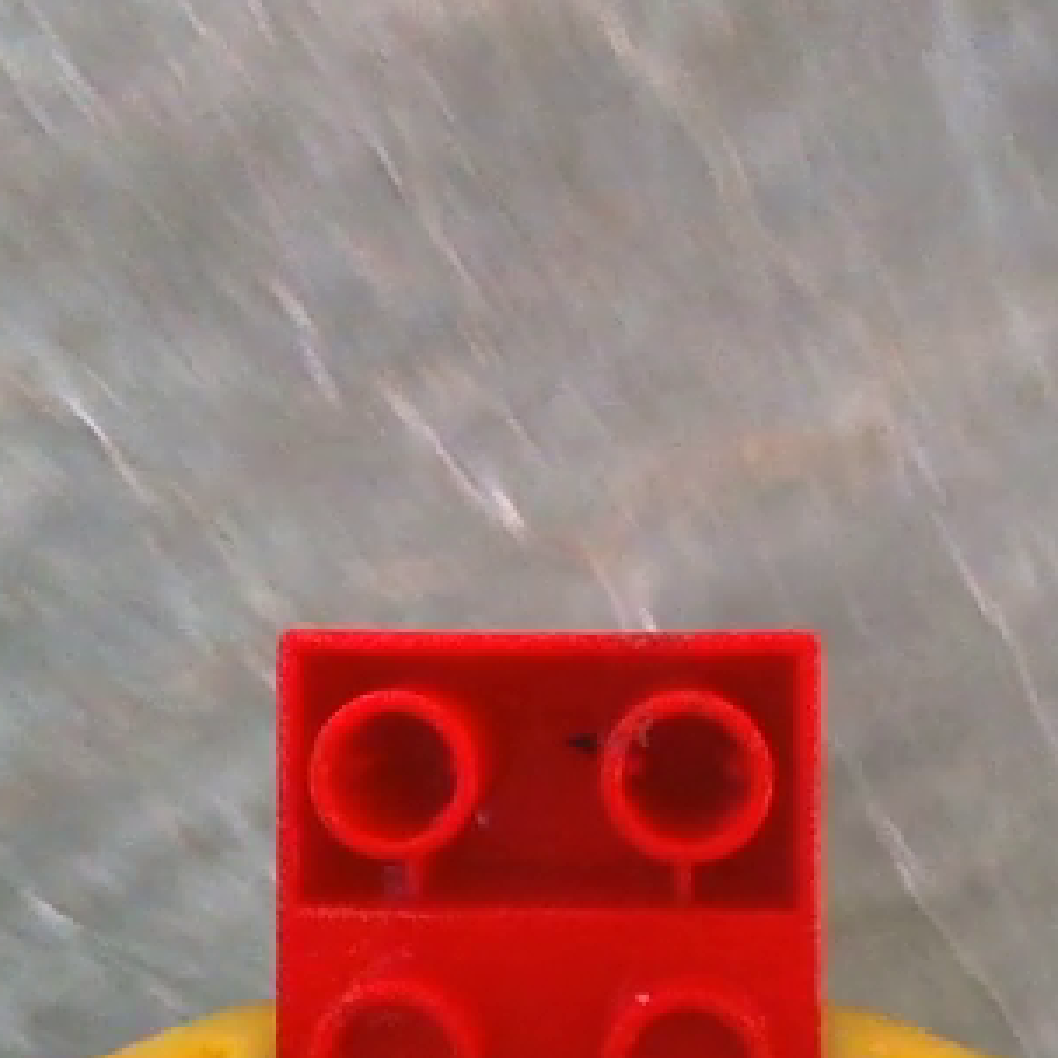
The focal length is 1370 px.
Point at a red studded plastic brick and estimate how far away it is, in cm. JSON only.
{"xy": [549, 832], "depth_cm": 7.7}
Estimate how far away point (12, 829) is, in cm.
14.1
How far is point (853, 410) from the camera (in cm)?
13.2
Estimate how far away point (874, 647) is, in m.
0.130
